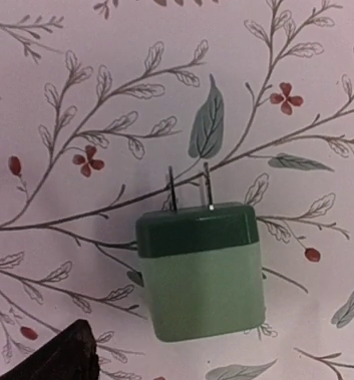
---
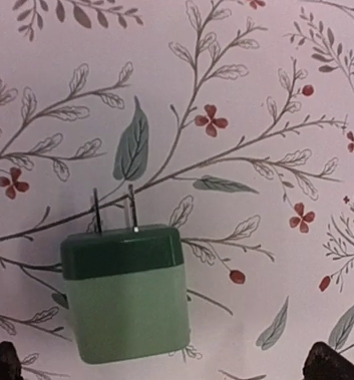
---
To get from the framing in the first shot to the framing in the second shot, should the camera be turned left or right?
right
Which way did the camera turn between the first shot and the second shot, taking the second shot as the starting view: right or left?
left
